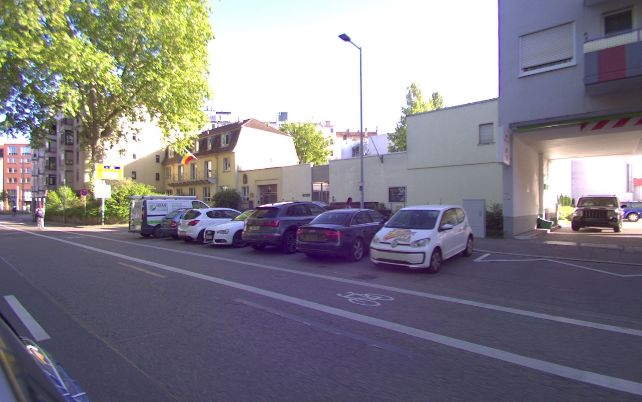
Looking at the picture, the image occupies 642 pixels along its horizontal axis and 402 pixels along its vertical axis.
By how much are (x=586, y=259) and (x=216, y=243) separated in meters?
11.2

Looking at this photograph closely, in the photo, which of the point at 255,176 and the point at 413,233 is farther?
the point at 255,176

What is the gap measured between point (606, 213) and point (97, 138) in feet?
124

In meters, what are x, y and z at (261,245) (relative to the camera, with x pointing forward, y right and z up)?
(10.60, -1.72, -1.40)

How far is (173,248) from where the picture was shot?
13195 mm

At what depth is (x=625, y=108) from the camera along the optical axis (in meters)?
9.61

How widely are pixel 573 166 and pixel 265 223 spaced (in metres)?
48.4

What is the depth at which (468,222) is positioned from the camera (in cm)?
930

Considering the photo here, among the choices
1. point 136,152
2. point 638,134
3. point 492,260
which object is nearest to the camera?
point 492,260

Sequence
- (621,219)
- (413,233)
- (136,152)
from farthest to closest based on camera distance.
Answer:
(136,152)
(621,219)
(413,233)

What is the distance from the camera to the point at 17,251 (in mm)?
11682

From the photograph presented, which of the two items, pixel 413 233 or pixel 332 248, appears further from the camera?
pixel 332 248

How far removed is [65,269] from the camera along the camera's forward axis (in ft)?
26.6

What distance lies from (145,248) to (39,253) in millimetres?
3223

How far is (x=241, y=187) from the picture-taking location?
1516 inches

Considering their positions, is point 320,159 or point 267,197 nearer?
point 267,197

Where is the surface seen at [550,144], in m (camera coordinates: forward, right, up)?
(14.01, 9.84, 2.25)

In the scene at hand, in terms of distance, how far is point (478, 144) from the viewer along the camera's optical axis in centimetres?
2136

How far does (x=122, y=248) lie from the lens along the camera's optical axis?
43.4 feet

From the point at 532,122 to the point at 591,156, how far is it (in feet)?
30.5

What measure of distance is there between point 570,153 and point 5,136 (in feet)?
165

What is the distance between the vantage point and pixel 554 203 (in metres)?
17.8

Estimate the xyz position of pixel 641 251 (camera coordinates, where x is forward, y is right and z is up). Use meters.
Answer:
(9.14, 8.91, -1.36)
